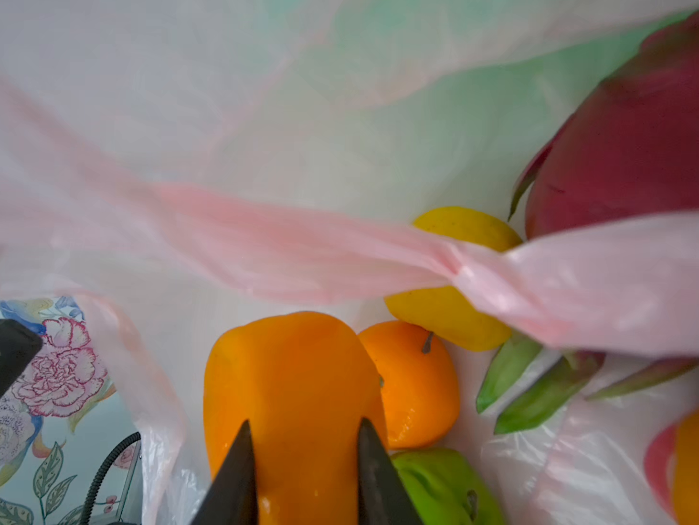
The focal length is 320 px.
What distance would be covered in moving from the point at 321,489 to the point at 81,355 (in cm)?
58.3

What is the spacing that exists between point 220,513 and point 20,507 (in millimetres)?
714

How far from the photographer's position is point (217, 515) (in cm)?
5.9

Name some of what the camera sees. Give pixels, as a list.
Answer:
- twisted handle strip (302, 251)

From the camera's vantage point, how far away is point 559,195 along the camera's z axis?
0.437 feet

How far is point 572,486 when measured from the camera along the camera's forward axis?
18.0 centimetres

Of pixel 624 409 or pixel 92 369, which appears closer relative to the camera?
pixel 624 409

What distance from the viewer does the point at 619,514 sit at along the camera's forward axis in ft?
0.556

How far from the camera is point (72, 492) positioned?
0.497 m

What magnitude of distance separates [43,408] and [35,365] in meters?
0.072

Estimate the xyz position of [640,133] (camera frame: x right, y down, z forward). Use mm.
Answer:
(91, -39, 117)

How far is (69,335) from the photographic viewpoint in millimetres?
446

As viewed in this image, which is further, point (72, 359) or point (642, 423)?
point (72, 359)

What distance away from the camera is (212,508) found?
0.198ft

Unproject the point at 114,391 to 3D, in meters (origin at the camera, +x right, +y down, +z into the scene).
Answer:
(-0.415, 0.212, 0.512)

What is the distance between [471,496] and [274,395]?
142mm

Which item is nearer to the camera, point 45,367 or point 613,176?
point 613,176

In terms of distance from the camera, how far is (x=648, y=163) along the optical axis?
0.112m
